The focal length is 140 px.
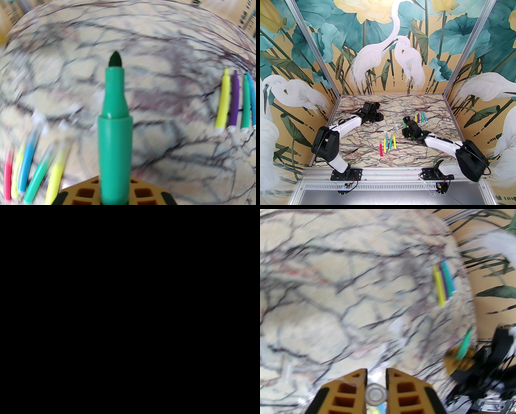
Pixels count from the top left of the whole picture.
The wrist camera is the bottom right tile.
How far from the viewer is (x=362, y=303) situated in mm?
215

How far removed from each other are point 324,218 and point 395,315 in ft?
0.758

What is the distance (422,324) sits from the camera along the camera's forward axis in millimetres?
286

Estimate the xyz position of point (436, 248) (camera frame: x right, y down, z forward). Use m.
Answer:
(0.201, -0.193, 0.375)

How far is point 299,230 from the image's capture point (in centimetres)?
16.7

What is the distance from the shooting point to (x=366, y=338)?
21.2 cm

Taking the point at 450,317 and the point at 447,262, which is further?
the point at 447,262

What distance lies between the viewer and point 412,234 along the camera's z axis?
315 millimetres

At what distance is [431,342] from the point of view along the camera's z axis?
29.8 cm

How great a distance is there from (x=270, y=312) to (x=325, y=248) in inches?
5.15

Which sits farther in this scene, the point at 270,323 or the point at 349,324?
the point at 349,324

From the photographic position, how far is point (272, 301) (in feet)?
0.466

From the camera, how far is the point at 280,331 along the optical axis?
14.4cm

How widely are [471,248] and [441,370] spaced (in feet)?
1.951

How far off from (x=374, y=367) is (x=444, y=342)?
23.0 cm

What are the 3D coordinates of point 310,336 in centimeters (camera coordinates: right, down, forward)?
(-9.1, 4.1, 16.8)

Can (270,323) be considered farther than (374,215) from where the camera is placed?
No
